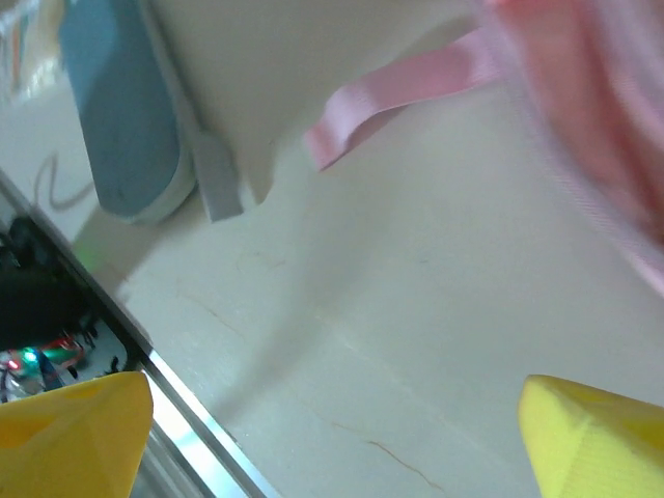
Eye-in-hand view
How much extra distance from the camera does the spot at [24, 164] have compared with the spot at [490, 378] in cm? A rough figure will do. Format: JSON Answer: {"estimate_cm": 20}
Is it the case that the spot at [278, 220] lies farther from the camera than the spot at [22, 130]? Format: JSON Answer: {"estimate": false}
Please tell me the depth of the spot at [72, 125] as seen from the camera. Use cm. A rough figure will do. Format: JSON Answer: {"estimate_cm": 34}
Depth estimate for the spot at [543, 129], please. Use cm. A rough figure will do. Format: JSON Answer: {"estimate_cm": 13}
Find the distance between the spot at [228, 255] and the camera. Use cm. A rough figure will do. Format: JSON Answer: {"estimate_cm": 25}
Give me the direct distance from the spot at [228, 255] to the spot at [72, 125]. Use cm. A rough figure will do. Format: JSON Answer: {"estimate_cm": 21}
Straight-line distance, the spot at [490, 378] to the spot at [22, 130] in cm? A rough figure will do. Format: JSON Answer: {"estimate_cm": 45}
